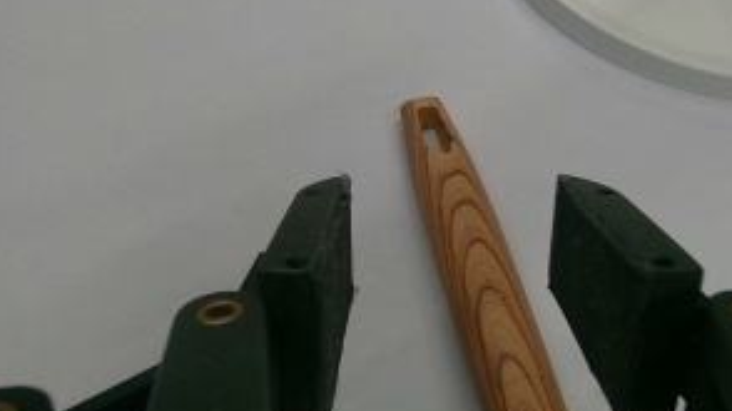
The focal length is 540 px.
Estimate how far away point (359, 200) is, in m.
0.186
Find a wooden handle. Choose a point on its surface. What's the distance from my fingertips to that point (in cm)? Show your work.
Where the fingertips would meet: at (442, 225), depth: about 11.4 cm
Wooden handle: at (504, 344), depth: about 14.0 cm
Forward = object depth - fingertip depth = 14.0 - 11.4 = 2.6 cm
Right of the fingertips: about 1.8 cm
Down from the fingertips: about 3.3 cm
Distance = sqrt(forward^2 + right^2 + down^2) = sqrt(2.6^2 + 1.8^2 + 3.3^2) = 4.6 cm
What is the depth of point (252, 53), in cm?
21.9
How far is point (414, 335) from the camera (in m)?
0.163
